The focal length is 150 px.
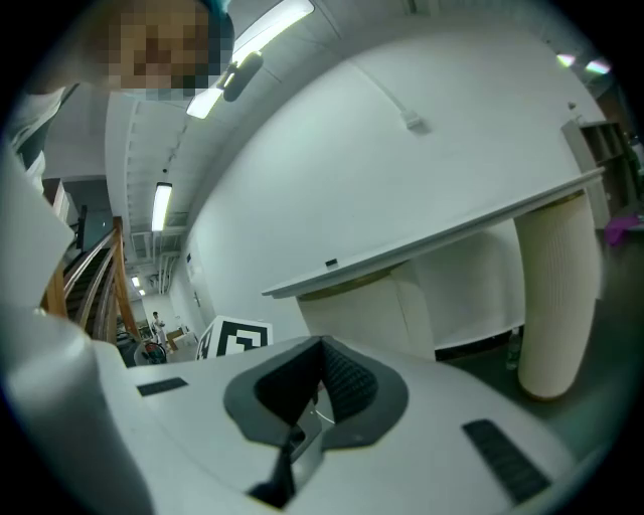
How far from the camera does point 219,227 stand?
158.9 centimetres

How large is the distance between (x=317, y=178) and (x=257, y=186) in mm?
622

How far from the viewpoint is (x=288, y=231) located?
1069 mm

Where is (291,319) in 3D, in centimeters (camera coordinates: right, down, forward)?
(-26.2, 49.9, 117.1)

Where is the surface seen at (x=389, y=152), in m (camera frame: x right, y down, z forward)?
(0.357, -0.570, 0.684)

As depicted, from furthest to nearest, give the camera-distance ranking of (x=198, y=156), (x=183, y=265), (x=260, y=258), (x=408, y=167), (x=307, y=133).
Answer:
(x=183, y=265), (x=198, y=156), (x=260, y=258), (x=307, y=133), (x=408, y=167)

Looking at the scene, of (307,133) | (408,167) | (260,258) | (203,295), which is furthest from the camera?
(203,295)

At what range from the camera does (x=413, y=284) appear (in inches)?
12.84

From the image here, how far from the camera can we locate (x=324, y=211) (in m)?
0.92

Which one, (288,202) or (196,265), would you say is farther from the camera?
(196,265)

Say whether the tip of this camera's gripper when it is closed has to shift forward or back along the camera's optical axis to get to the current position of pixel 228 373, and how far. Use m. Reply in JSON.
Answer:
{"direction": "back", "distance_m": 0.052}

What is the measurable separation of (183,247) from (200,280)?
1.20 meters

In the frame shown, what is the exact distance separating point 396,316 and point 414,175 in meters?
0.71

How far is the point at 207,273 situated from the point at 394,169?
2528 millimetres

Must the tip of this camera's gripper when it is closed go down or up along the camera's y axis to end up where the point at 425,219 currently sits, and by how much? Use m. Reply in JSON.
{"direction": "up", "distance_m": 0.242}

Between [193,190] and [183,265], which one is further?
[183,265]

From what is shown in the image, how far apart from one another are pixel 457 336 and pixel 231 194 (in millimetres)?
2170

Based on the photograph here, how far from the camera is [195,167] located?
153.9cm

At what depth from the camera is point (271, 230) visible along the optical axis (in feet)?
3.79

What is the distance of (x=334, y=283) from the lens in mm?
249

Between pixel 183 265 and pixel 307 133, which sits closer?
pixel 307 133

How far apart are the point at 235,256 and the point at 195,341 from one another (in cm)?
393.4

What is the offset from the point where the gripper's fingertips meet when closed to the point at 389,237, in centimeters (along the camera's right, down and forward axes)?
(35.3, -15.8, 64.7)

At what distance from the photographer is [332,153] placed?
0.84 metres

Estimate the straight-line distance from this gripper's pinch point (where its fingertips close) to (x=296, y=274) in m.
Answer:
0.99

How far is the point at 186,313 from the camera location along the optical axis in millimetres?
3313

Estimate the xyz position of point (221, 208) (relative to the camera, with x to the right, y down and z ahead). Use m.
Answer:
(-1.185, -0.576, 1.534)
